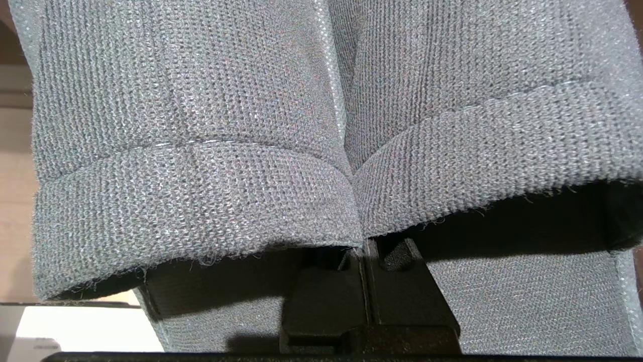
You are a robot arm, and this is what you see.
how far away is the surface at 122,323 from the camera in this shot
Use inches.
Somewhere near 16 in.
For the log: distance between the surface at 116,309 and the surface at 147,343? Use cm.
Around 6 cm.
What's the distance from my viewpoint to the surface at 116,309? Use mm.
401 mm.
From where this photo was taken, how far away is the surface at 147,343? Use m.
Maybe 0.39 m.
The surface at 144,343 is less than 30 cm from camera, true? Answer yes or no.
No.
